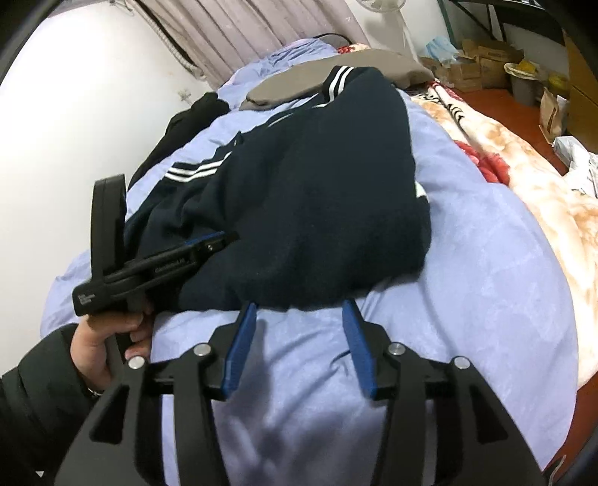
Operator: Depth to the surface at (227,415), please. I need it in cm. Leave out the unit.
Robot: 9.1
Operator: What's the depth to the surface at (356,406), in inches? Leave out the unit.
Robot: 3.0
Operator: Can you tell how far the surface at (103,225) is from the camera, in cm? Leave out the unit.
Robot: 13.3
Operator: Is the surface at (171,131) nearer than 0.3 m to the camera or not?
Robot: no
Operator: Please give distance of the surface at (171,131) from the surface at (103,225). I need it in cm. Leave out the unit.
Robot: 63.0
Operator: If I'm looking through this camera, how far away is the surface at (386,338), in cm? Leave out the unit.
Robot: 8.1
